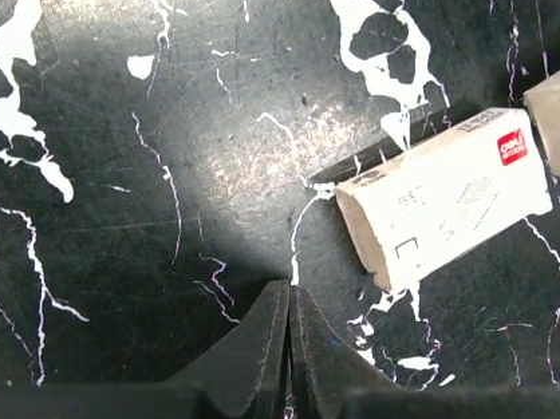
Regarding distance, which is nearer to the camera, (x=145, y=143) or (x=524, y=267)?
(x=145, y=143)

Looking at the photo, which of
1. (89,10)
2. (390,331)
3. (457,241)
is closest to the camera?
(89,10)

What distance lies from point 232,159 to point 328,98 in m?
0.031

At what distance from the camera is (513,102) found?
0.526 ft

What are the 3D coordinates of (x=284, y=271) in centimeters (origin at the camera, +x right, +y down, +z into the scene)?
(0.1, 1.8, 14.9)

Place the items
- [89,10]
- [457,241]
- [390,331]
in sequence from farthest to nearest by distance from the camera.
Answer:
[390,331]
[457,241]
[89,10]

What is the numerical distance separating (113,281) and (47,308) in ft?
0.056

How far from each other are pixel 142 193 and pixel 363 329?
0.080 m

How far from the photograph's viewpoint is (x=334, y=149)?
14.5cm

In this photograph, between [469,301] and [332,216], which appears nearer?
[332,216]

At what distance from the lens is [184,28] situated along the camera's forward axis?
126 mm

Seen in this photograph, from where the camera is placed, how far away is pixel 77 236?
0.129 m

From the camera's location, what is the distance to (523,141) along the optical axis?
14.2cm

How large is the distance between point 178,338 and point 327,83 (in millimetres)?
80

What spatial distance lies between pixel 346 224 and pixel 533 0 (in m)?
0.086

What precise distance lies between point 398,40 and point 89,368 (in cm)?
12.1

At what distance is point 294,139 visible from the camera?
14.1cm

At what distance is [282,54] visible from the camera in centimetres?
13.4

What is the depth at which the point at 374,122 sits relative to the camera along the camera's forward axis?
0.482 feet

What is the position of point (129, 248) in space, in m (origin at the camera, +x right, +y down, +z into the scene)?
(-0.038, 0.010, 0.134)

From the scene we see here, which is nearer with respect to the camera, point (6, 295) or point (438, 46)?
point (6, 295)

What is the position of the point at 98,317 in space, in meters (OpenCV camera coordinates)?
(-0.047, 0.028, 0.136)

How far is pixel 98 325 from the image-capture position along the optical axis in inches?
5.36
